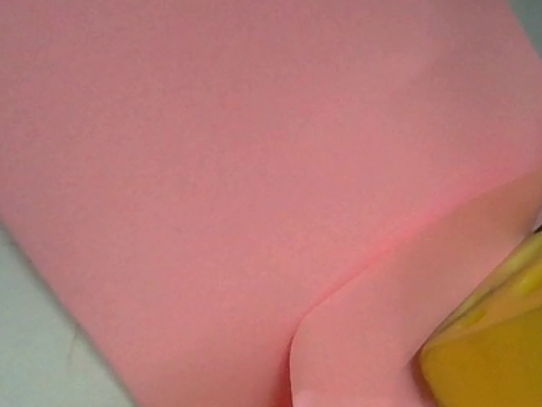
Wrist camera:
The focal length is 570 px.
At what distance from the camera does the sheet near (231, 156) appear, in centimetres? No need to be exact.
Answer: 9 centimetres
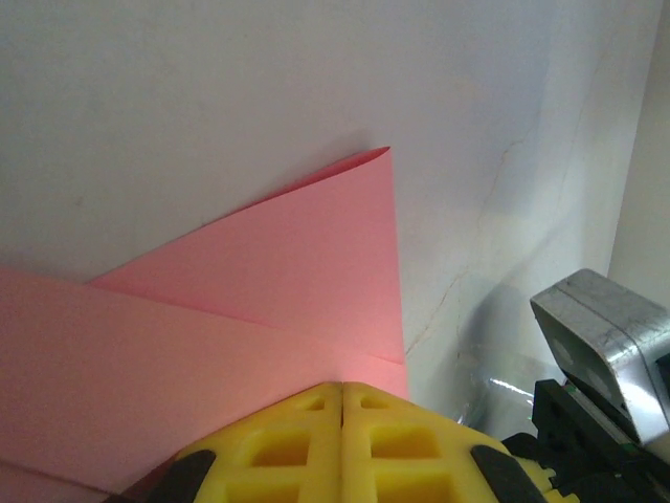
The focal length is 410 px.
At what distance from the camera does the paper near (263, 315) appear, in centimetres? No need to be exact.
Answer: 7 centimetres
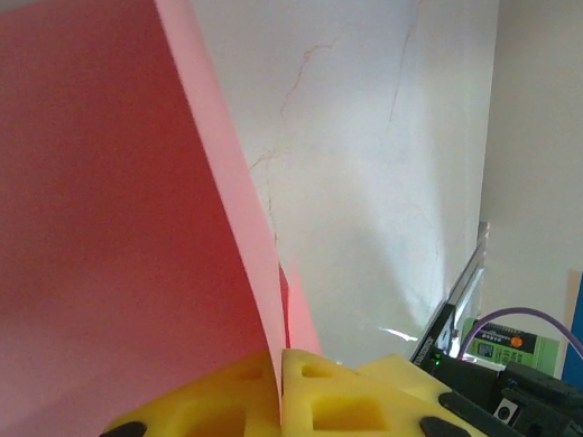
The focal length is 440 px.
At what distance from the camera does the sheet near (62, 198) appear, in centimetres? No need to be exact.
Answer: 10 centimetres
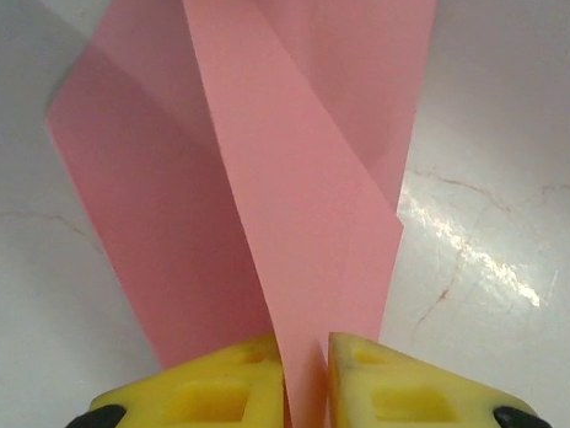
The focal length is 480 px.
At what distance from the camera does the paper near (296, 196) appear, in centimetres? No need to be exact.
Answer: 13 centimetres
